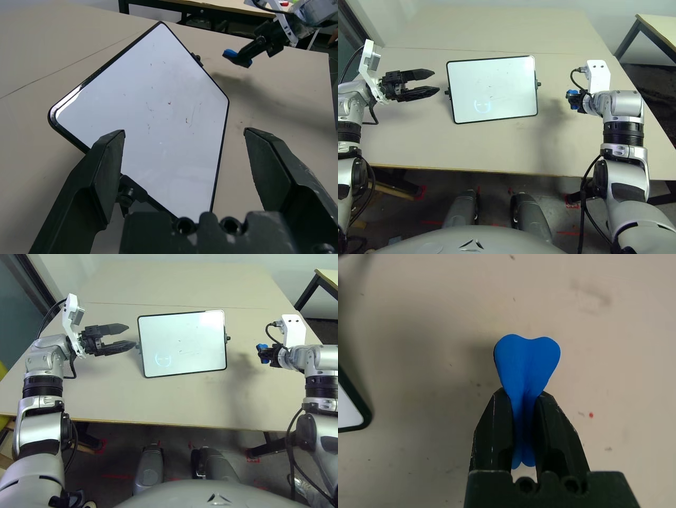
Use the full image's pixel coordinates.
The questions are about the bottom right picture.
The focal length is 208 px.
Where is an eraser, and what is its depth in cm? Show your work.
Pixel: (527, 368)
Edges: (527, 339), (527, 465)
Size in pixels = 465 - 339 = 126 px
Actual size: about 6.8 cm
Depth = focal length * actual size / size in pixels = 208 * 6.8 / 126 = 11.2 cm
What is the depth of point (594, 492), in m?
0.06
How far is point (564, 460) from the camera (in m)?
0.08
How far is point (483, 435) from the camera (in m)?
0.09
